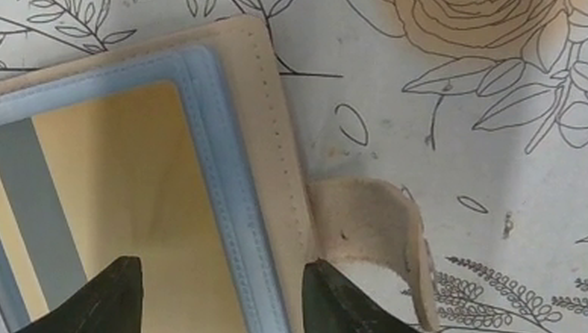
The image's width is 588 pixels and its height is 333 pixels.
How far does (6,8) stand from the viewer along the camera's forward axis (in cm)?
15.2

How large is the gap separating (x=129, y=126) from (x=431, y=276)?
79mm

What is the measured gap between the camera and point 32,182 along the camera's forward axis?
0.499 ft

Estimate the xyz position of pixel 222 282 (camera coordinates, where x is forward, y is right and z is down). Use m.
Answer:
(0.155, -0.017, 0.028)

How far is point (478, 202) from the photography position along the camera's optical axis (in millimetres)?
153

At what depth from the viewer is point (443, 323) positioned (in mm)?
161

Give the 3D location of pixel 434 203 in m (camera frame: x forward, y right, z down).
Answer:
(0.154, 0.032, 0.009)

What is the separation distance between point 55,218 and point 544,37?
11.7 cm

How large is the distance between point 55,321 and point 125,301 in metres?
0.022

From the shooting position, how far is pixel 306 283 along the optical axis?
0.461ft

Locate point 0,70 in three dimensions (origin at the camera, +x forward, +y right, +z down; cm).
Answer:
(15.7, -7.3, -2.4)

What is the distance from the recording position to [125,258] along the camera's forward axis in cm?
14.7

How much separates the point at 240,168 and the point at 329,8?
40mm

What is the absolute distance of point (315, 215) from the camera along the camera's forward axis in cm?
15.4

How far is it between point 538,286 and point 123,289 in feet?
0.314

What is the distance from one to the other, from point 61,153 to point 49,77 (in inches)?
0.75

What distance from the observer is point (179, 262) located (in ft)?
0.505

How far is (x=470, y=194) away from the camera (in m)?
0.152
